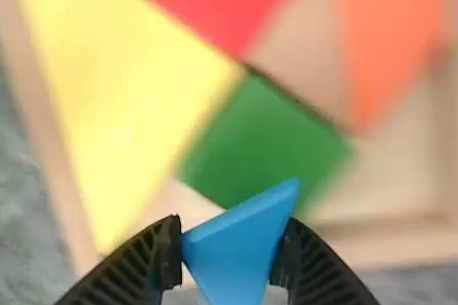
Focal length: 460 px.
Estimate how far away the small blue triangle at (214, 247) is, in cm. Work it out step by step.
True size ≈ 2.4 cm
Endpoints: (183, 237), (271, 266)
Apparent size = √((271 − 183)² + (266 − 237)²) = 93 px
Depth = focal length × true size ÷ apparent size = 460 × 2.4 ÷ 93 = 11.9 cm
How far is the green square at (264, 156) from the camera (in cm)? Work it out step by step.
True size ≈ 3.9 cm
Endpoints: (211, 120), (317, 192)
Apparent size = √((317 − 211)² + (192 − 120)²) = 128 px
Depth = focal length × true size ÷ apparent size = 460 × 3.9 ÷ 128 = 14.0 cm
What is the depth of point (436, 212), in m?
0.143
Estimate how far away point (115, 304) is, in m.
0.093
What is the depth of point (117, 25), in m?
0.125
